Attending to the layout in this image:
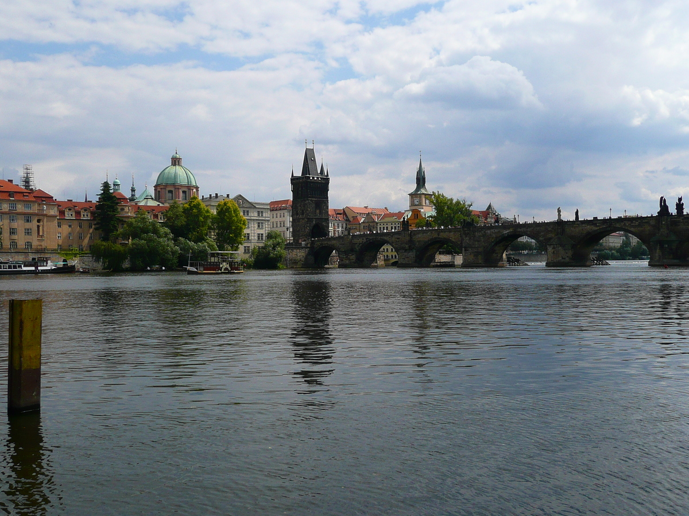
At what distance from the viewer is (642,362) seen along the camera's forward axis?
14.2m

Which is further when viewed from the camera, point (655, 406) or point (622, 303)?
point (622, 303)

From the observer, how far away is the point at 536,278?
63890mm

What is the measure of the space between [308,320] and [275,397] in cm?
1361

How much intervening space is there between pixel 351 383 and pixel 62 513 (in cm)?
629

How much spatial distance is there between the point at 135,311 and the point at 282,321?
809cm

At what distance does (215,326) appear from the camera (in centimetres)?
2302

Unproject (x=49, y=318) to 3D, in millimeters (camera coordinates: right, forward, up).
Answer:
(-10683, 26378, -2197)

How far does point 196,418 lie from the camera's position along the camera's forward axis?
32.5 feet

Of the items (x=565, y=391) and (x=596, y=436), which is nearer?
(x=596, y=436)

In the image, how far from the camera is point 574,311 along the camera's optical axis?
2743 cm

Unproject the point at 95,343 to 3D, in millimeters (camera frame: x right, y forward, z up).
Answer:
(-6362, 18596, -2200)

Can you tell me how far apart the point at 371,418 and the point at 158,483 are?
132 inches

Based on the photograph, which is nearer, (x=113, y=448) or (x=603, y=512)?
(x=603, y=512)

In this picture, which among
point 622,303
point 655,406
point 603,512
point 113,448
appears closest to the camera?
point 603,512

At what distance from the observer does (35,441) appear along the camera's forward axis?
8892 millimetres

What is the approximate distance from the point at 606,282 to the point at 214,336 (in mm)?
40270

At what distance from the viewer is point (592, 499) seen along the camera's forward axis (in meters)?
6.66

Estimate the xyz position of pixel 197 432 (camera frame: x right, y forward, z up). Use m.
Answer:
(-1.86, 9.16, -2.22)

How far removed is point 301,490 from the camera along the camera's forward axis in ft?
23.2

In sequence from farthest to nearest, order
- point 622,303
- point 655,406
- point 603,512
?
point 622,303
point 655,406
point 603,512

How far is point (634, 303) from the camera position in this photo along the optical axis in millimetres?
31237

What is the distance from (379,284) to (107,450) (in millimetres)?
49892
